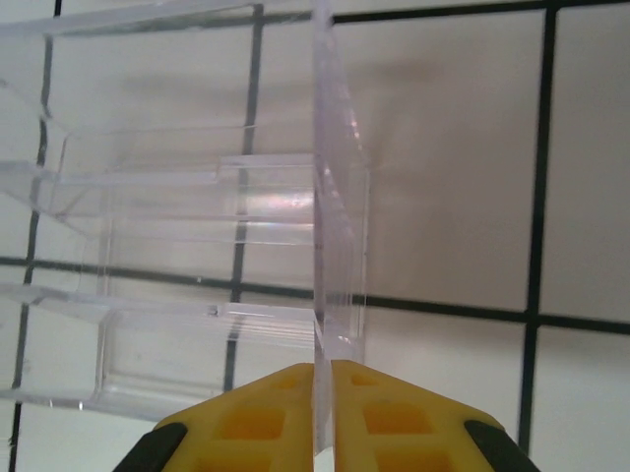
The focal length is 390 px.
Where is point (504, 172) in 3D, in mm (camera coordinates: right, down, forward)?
(60, -22, 123)

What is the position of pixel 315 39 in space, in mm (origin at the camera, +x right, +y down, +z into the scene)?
(0, -72, 139)

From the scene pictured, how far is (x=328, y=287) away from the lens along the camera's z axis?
0.441 feet

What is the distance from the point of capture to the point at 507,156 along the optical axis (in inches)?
4.84

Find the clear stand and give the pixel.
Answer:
(197,247)

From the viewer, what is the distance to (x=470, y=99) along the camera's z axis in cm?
12.7

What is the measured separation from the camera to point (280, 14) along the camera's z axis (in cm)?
14.5

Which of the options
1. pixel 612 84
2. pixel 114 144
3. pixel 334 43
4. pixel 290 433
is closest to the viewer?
pixel 290 433

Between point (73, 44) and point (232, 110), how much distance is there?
8.6 cm

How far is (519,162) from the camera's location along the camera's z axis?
122mm

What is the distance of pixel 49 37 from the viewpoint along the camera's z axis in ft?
0.567

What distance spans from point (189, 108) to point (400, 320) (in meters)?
0.113

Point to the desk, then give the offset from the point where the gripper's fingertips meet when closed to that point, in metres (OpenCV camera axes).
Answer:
[453, 197], offset (0.043, -0.048, 0.034)

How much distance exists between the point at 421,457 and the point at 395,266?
0.078 metres

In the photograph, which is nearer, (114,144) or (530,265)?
(530,265)

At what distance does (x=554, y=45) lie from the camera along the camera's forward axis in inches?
4.76

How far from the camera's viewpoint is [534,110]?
122 mm

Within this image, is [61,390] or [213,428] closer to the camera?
[213,428]
